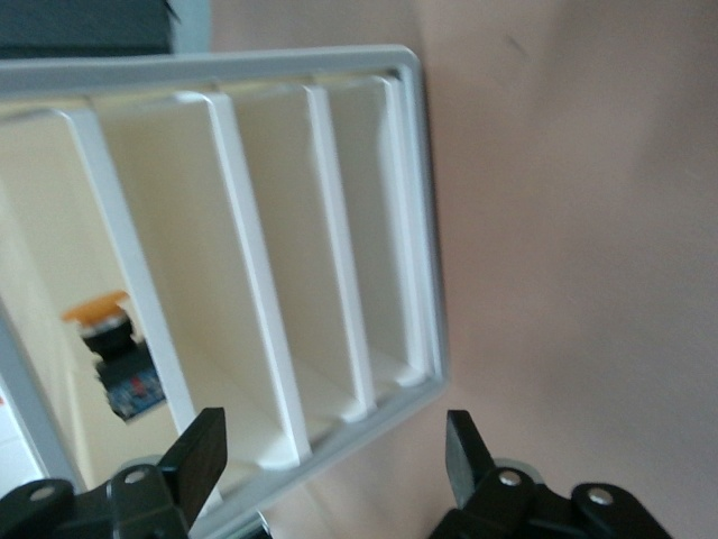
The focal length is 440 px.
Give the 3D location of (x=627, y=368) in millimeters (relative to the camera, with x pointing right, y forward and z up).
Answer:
(158, 256, -56)

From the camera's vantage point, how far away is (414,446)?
0.476 meters

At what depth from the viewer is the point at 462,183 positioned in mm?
318

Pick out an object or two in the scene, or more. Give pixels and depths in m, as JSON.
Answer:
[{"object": "white drawer cabinet", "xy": [415, 225], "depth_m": 0.348}]

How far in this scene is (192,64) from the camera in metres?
0.223

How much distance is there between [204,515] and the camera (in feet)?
0.917

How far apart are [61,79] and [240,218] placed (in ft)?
0.342

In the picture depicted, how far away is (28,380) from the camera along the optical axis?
217 mm

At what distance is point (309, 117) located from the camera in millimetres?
284

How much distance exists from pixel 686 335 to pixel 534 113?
14.8cm

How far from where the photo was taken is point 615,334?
0.257 meters

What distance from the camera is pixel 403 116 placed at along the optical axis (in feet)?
1.059

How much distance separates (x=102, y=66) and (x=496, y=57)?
217 mm

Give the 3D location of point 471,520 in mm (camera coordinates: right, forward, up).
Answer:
(22, 86, -49)

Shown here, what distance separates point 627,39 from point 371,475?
55.1cm

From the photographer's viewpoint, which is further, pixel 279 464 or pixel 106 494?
pixel 279 464

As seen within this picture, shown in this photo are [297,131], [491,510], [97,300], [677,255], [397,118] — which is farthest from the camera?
[397,118]
